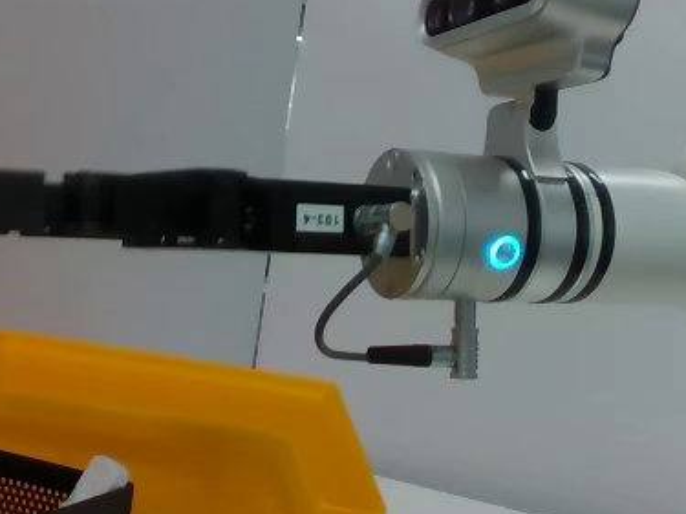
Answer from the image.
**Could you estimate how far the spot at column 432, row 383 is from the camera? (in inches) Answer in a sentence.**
The depth is 35.7 inches.

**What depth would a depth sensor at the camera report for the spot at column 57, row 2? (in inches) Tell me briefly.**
Close to 26.3 inches.

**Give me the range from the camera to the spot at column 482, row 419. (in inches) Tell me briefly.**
35.2 inches, roughly.

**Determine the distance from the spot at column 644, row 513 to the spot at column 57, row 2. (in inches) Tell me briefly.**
22.0 inches

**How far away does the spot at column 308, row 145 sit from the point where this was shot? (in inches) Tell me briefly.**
Looks like 37.2 inches.

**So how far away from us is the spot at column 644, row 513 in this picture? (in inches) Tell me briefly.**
Maybe 33.4 inches.

